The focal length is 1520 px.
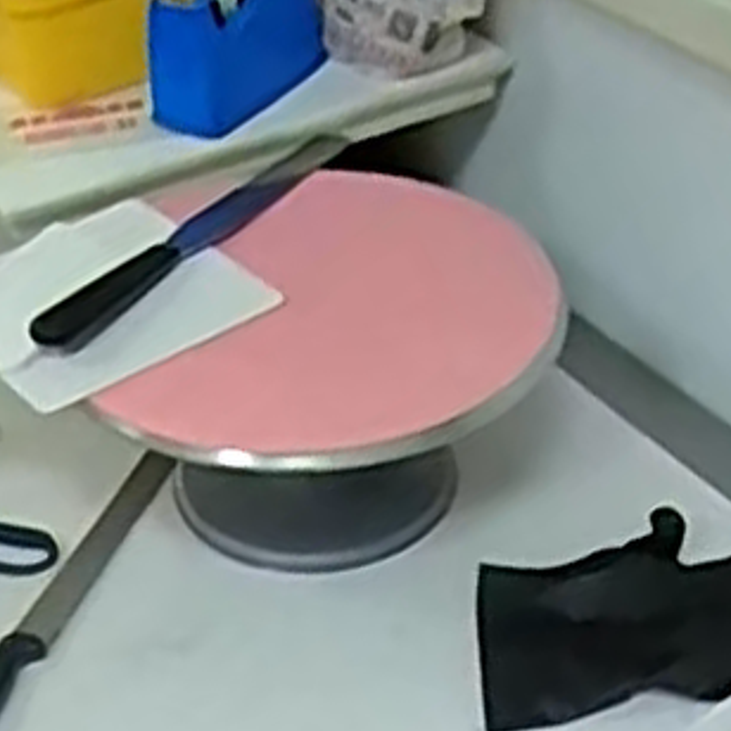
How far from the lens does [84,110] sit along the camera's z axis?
1042 millimetres

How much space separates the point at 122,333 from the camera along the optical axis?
0.840 metres

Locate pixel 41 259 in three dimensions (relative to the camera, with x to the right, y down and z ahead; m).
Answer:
(-0.192, -0.063, 0.898)

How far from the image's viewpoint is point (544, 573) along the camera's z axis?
2.870 ft

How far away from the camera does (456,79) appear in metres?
1.090

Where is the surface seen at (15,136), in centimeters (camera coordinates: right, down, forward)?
(-23.6, -15.4, 102.5)

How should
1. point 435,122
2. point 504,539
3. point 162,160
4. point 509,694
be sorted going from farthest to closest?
point 435,122, point 162,160, point 504,539, point 509,694

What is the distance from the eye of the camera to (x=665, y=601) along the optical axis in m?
0.860

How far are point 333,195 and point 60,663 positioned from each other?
0.335m

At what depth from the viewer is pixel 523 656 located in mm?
827

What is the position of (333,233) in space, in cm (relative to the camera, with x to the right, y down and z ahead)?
(-2.0, -7.9, 92.3)

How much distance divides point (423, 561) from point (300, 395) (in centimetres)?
14.0

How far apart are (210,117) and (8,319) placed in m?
0.253

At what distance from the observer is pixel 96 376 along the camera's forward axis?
819 millimetres

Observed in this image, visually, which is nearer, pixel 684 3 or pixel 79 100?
pixel 684 3

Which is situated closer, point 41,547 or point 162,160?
point 41,547

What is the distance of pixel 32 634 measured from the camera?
32.98 inches

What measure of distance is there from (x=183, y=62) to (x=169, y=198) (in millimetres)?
99

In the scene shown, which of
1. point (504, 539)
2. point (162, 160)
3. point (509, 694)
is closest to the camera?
point (509, 694)

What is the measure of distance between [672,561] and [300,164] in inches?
14.55

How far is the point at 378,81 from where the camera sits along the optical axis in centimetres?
106.1

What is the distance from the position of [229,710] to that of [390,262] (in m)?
0.273

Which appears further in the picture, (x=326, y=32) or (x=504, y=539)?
(x=326, y=32)
